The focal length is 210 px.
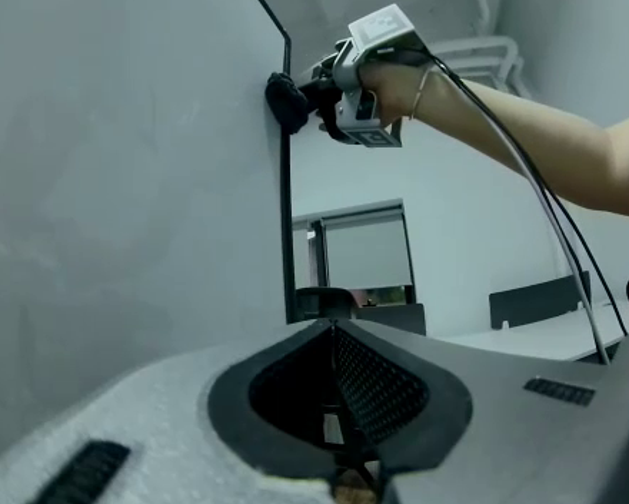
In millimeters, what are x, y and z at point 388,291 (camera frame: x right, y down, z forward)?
(588, 328, 1690)

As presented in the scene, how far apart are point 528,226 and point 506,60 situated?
139.2cm

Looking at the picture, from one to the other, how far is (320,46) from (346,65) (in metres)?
2.36

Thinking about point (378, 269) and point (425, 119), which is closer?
point (425, 119)

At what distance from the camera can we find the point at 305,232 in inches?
79.41

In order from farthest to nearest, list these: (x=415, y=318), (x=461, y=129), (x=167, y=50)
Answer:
(x=415, y=318) → (x=461, y=129) → (x=167, y=50)

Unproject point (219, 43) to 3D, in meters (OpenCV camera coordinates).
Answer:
(-0.111, -0.223, 0.162)

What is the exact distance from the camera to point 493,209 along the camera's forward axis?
4.223 ft

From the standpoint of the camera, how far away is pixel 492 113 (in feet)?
0.48

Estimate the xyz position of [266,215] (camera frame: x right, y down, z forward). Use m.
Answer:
(-0.055, -0.041, 0.240)

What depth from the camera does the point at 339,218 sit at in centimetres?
186.6

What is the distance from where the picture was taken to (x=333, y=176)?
177.2 cm

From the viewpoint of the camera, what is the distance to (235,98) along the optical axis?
19.3 centimetres

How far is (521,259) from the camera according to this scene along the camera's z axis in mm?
1191

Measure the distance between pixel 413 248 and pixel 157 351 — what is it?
5.387 ft

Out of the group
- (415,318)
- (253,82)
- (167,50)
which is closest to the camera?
(167,50)

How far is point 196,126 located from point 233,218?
87mm

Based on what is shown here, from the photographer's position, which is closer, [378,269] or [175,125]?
[175,125]

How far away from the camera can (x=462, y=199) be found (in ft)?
4.53

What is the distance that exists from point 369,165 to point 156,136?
1.76 meters

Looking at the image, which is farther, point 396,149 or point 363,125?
point 396,149

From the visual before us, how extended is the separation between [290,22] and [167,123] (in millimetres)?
2453

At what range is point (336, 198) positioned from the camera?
175.9 centimetres
